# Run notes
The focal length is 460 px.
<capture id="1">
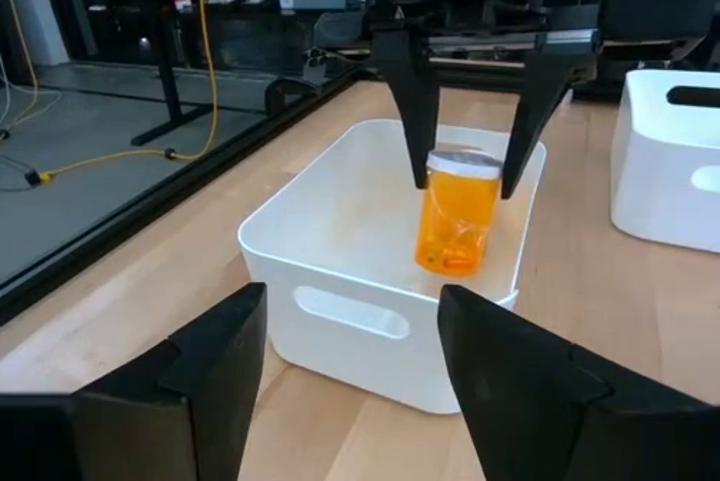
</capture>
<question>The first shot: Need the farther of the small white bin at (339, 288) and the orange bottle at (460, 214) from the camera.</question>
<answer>The orange bottle</answer>
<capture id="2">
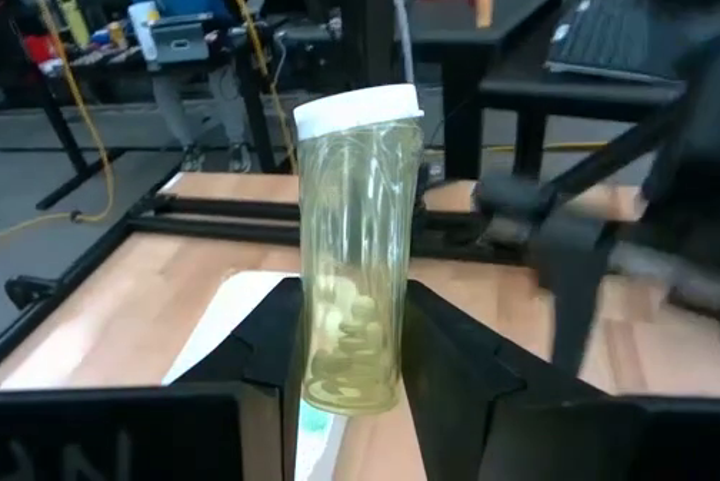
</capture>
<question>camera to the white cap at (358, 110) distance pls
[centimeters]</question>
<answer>9.1 cm</answer>
